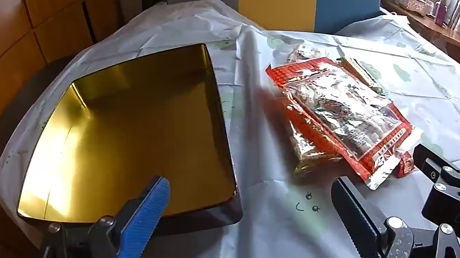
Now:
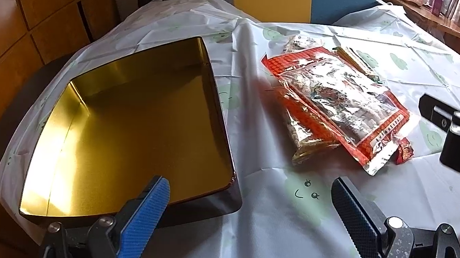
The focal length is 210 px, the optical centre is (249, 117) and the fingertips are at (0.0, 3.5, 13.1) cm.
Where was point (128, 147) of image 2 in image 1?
[129, 152]
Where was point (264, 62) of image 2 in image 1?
[268, 72]
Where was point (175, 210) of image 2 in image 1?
[175, 221]
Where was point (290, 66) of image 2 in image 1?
[294, 77]
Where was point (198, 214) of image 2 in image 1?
[197, 223]
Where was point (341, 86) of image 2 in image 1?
[345, 98]
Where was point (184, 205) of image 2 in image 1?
[184, 216]
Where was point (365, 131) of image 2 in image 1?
[368, 144]
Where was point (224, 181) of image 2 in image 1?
[226, 195]
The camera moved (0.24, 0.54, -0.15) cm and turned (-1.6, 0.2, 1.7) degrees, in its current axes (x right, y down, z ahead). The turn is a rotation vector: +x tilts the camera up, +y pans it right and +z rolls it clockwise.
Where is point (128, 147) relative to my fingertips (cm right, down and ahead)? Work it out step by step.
Match in image 1: (129, 152)
Lens distortion: too large to triangulate
Depth by eye ≈ 23.8 cm
Right of the camera ≈ -15.7 cm
Down from the camera ≈ 3.9 cm
Offset = (right, down, depth) − fingertips = (-15.7, 3.9, 23.8) − (0.0, 3.5, 13.1) = (-15.7, 0.4, 10.7) cm
Between the fingers? no
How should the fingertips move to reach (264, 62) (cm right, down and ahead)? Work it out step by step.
Match in image 1: (268, 72)
Lens distortion: small
Corrected for the turn = (268, 72) rotated by (1.6, -0.2, -1.7) degrees = (266, 65)
Parallax in y = 65 − 62 = 3 px, too small to triangulate
Depth by eye ≈ 28.8 cm
Right of the camera ≈ 2.1 cm
Down from the camera ≈ -7.8 cm
Offset = (right, down, depth) − fingertips = (2.1, -7.8, 28.8) − (0.0, 3.5, 13.1) = (2.1, -11.3, 15.7) cm
Between the fingers? no
